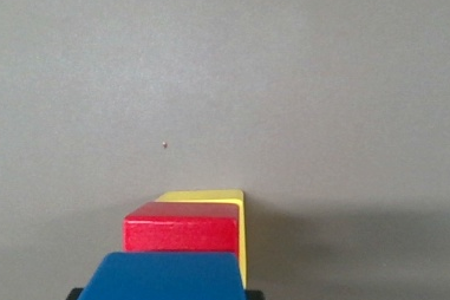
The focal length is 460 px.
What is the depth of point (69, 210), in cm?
30.2
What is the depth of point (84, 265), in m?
0.302
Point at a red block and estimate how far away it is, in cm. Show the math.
Pixel: (162, 227)
Endpoints: (123, 225), (237, 230)
Size in the image = √((237 − 123)² + (230 − 225)²) = 114 px
Actual size ≈ 4.6 cm
Distance from the camera = focal length × actual size ÷ size in the image = 460 × 4.6 ÷ 114 = 18.6 cm
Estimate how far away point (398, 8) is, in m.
0.279
